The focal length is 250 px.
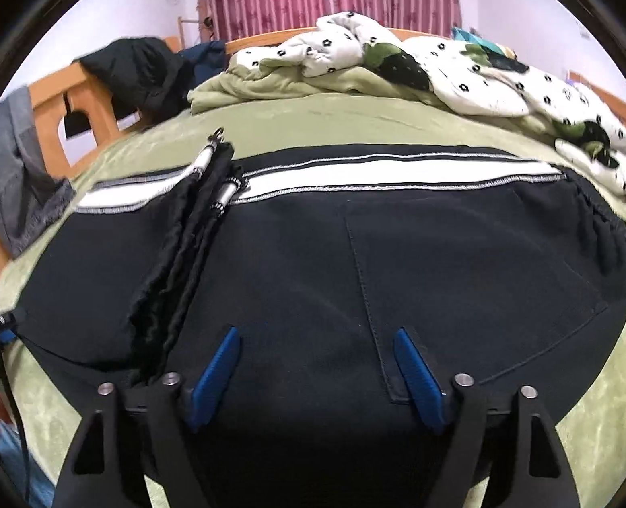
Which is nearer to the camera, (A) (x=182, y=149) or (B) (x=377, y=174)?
(B) (x=377, y=174)

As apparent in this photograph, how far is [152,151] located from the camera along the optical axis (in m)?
0.432

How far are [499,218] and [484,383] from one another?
134mm

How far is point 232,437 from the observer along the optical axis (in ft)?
0.267

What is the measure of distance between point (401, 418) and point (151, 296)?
0.132 meters

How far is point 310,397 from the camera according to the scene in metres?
0.094

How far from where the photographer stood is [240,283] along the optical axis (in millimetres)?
143

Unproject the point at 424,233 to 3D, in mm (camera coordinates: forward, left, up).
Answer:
(150, -72, 14)

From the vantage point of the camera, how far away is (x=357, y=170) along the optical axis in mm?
210

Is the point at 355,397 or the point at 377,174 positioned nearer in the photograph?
the point at 355,397

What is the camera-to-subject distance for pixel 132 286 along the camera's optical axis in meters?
0.149

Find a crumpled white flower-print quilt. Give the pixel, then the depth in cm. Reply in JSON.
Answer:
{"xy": [453, 75], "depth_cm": 43.2}

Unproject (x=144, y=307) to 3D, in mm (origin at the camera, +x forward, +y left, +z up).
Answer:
(100, 84, -25)

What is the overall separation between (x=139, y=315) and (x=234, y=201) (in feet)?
0.453

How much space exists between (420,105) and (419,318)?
59.9 centimetres

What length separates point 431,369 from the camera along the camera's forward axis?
73mm

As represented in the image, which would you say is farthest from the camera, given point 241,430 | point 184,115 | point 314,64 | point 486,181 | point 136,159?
point 184,115

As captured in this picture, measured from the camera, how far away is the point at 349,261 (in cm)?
14.3
